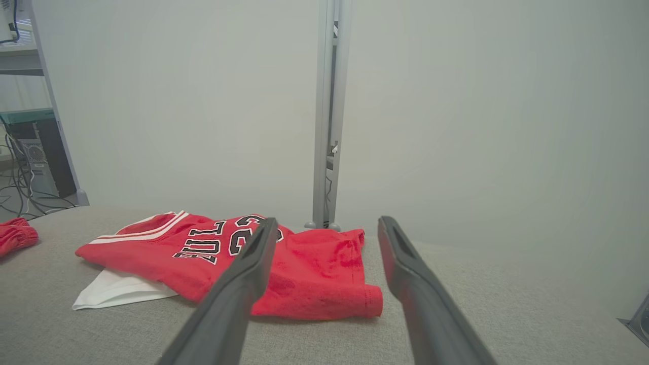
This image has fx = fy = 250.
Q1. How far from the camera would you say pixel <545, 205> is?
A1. Approx. 25.1 in

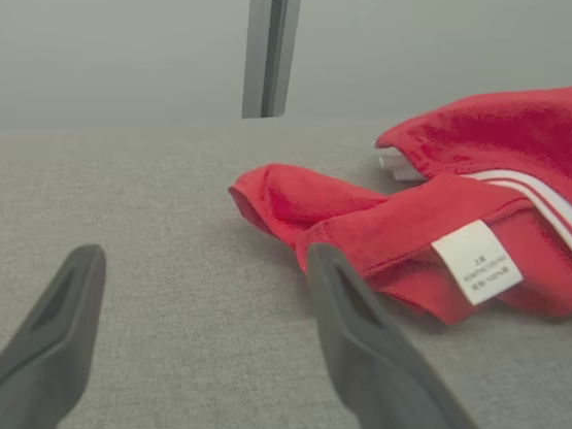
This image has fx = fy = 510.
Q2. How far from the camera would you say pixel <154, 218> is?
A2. Approx. 11.6 in

